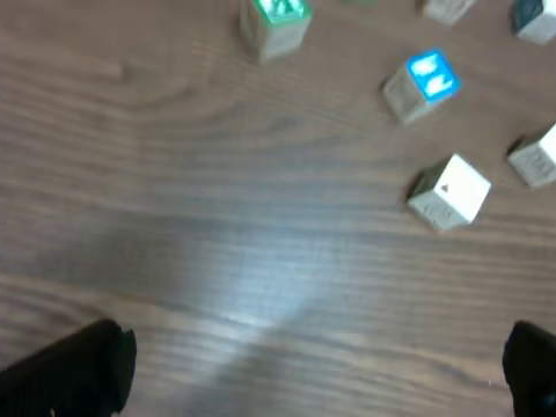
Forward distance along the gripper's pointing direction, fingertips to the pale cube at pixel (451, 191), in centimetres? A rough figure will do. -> 13 cm
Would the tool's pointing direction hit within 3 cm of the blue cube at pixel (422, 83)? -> No
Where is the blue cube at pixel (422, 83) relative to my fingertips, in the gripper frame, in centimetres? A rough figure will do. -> 7 cm right, 4 cm up, 17 cm forward
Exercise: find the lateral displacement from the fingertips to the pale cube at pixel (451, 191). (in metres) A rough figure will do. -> 0.09 m right
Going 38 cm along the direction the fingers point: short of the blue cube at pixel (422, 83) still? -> No
